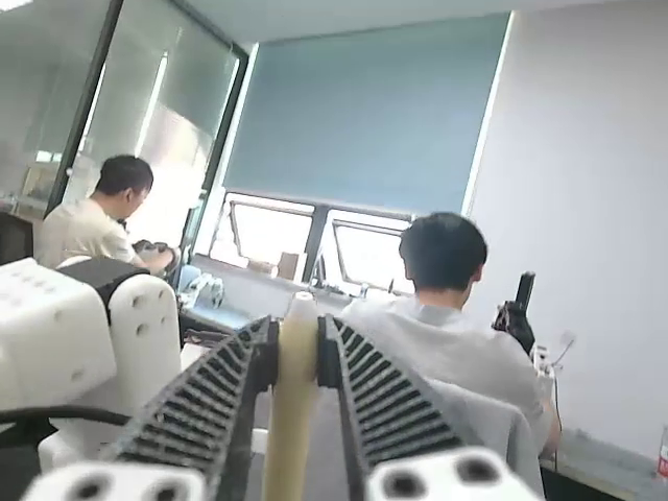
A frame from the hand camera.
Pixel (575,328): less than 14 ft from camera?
Yes.

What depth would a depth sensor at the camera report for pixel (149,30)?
The camera sees pixel (149,30) at a depth of 9.0 ft.

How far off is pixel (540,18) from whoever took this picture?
The depth at pixel (540,18) is 7.0 ft.

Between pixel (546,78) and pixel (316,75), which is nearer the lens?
Between pixel (316,75) and pixel (546,78), the one closer to the camera is pixel (546,78).

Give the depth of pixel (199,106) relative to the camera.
The camera sees pixel (199,106) at a depth of 9.9 ft.

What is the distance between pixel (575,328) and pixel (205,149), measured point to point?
A straight line from pixel (575,328) to pixel (205,149) would be 7.7 ft long.

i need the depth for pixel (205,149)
Pixel (205,149) appears at a camera distance of 10.1 ft.

